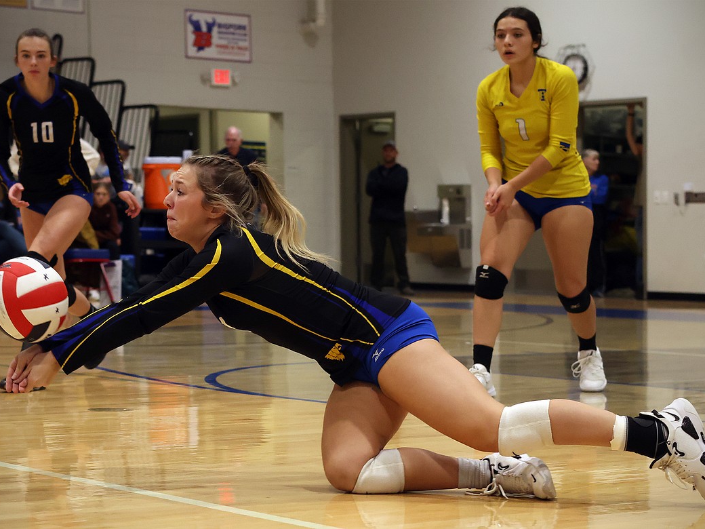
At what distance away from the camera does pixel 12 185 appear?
5.42 m

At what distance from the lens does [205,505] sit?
108 inches

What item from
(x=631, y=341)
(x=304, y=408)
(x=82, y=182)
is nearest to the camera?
(x=304, y=408)

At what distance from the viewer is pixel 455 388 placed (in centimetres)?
282

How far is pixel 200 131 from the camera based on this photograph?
18.5 meters

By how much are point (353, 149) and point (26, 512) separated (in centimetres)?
1560

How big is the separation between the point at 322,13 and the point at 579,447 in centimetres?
1438

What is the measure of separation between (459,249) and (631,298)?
9.39 ft

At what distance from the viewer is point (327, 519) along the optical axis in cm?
258

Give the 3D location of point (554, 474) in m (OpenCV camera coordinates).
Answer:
(0.59, 0.61, 3.20)

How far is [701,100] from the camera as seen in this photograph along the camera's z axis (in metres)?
13.3

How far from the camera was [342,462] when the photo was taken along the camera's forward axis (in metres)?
2.90

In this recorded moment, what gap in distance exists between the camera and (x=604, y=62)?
14.2 m

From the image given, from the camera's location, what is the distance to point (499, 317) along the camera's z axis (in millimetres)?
5061

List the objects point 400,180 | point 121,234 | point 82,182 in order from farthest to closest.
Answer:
point 400,180
point 121,234
point 82,182

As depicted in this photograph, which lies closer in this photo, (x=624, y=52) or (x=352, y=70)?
(x=624, y=52)

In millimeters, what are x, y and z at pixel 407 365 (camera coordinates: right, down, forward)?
(144, 267, 2896)

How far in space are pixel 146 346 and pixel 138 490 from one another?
4.38m

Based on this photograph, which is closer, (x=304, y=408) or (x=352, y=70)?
(x=304, y=408)

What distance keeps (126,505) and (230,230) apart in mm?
761

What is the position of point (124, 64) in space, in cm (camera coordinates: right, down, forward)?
(-322, -282, 1550)

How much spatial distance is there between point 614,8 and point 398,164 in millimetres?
3468

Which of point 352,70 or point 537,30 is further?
point 352,70
